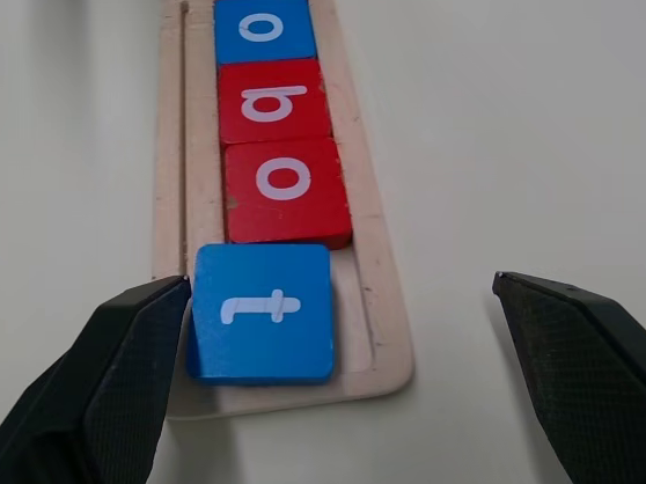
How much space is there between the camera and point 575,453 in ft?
0.256

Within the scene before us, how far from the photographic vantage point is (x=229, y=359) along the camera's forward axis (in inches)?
3.71

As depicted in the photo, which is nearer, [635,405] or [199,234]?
[635,405]

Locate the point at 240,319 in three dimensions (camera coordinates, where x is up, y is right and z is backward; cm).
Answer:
(-1.7, -1.8, -9.8)

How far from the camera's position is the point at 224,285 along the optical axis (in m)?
0.101

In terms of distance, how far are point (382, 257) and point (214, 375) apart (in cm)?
5.2

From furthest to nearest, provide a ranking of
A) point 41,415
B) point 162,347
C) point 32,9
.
point 32,9, point 162,347, point 41,415

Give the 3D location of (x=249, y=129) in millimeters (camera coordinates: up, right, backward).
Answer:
(32, -21, -129)

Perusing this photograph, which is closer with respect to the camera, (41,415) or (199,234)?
(41,415)

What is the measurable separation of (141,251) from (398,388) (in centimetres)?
7.8

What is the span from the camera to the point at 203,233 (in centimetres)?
12.2

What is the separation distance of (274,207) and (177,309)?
3.7cm

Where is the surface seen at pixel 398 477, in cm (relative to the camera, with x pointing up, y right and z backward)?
(-5.4, 1.7, -10.5)

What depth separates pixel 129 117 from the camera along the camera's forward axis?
145 mm

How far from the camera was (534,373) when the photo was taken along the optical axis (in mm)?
91

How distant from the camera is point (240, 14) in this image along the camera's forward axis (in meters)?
0.149

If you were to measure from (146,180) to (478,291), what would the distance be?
0.101 m

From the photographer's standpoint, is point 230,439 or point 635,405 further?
point 230,439

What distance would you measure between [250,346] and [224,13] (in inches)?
4.44

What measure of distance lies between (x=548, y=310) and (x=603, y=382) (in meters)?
0.016

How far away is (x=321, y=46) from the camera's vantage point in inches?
6.17

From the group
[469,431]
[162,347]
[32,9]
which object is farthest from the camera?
[32,9]

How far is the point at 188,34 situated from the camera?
0.506ft
